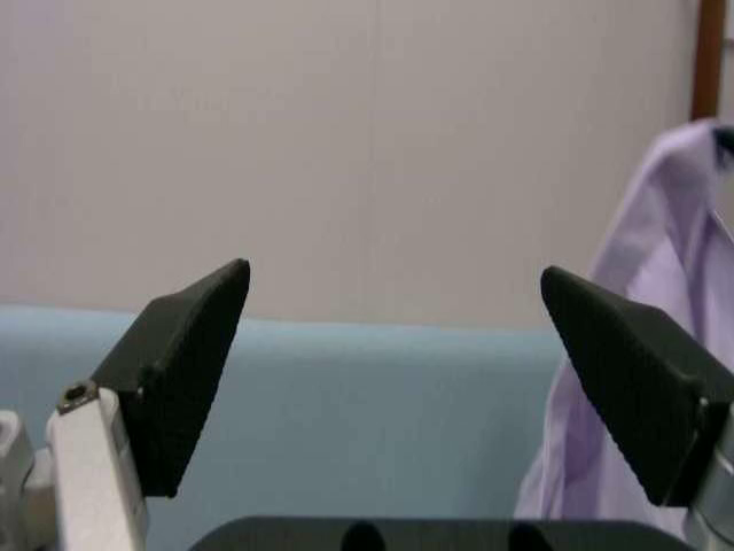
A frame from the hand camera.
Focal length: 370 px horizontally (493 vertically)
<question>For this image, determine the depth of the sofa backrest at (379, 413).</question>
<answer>65.2 centimeters</answer>
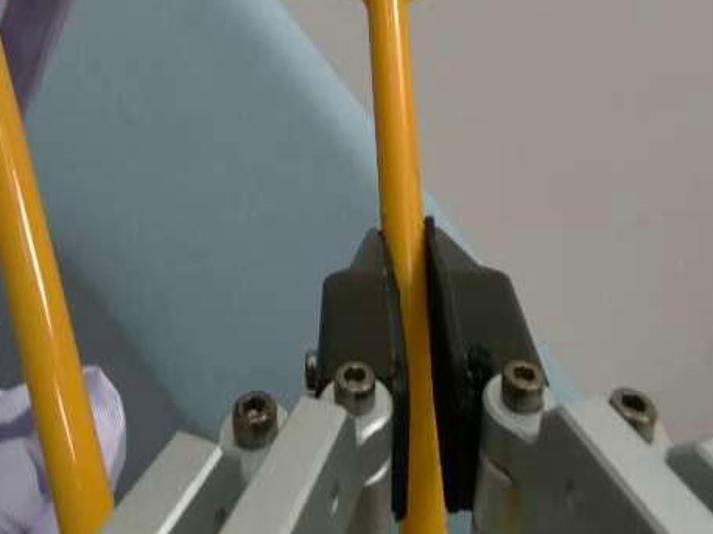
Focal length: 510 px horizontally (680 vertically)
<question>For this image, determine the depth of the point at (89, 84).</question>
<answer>65.3 centimeters</answer>
